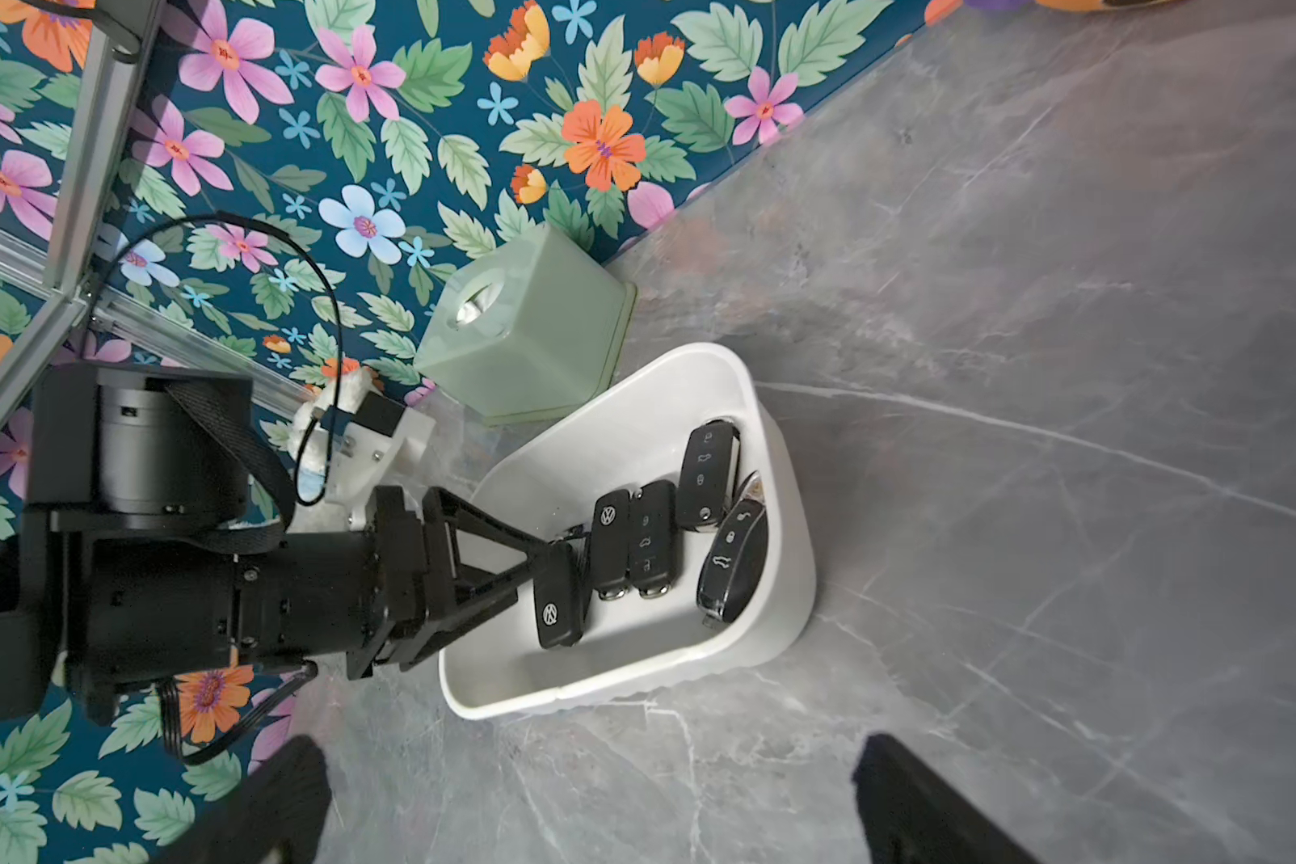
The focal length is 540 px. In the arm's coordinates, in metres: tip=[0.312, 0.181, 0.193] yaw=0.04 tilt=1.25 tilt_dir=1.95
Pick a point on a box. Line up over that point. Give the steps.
Box: pixel (791, 522)
Going straight down, the gripper lands at: (935, 841)
Gap right in the picture ≈ -0.005 m
Gap up in the picture ≈ 0.106 m
Picture right, in the arm's axes = (cos(yaw), sin(yaw)) = (cos(0.04), sin(0.04)) = (0.999, 0.040)
Picture up, in the arm's axes = (-sin(yaw), cos(yaw)) = (-0.040, 0.999)
Move = gap right · picture right + gap up · picture up = -0.005 · (0.999, 0.040) + 0.106 · (-0.040, 0.999) = (-0.009, 0.106) m
New position = tip + move = (0.312, 0.181) + (-0.009, 0.106) = (0.303, 0.287) m
Length of the move = √((-0.009)² + 0.106²) = 0.106 m
Lined up before moving (within 0.02 m)? 0.106 ≥ 0.02, so no
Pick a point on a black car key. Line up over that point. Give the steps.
Black car key: pixel (557, 595)
Going straight down, the gripper lands at: (935, 841)
Gap right in the picture ≈ -0.167 m
Gap up in the picture ≈ 0.128 m
Picture right, in the arm's axes = (cos(yaw), sin(yaw)) = (cos(0.04), sin(0.04)) = (0.999, 0.040)
Picture up, in the arm's axes = (-sin(yaw), cos(yaw)) = (-0.040, 0.999)
Move = gap right · picture right + gap up · picture up = -0.167 · (0.999, 0.040) + 0.128 · (-0.040, 0.999) = (-0.172, 0.121) m
New position = tip + move = (0.312, 0.181) + (-0.172, 0.121) = (0.140, 0.302) m
Length of the move = √((-0.172)² + 0.121²) = 0.210 m
Lined up before moving (within 0.02 m)? 0.210 ≥ 0.02, so no
